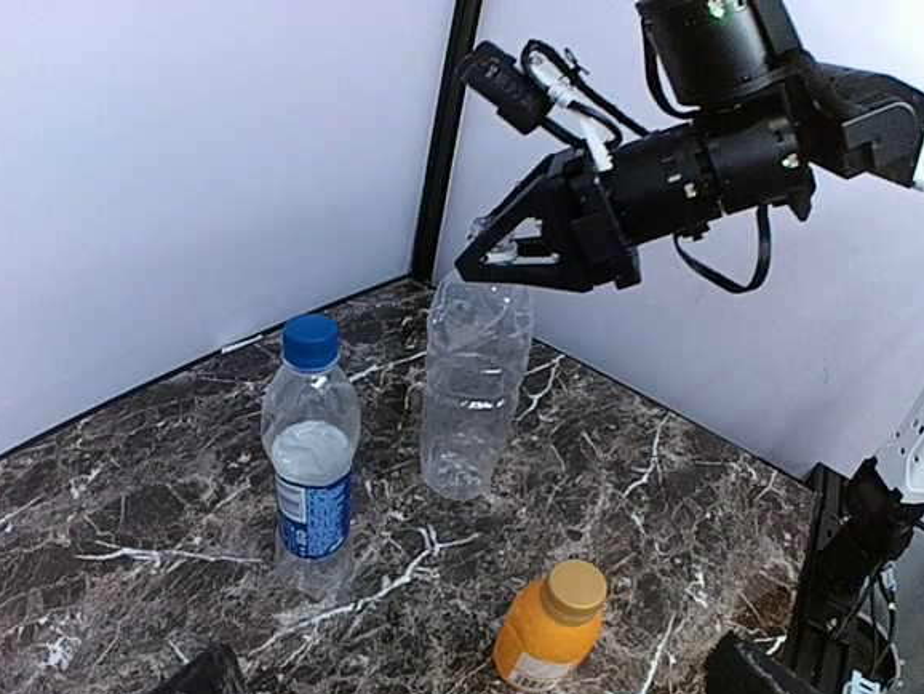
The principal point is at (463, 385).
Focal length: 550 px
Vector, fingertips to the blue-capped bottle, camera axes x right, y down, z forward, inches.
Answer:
(-3.5, -1.6, 8.1)
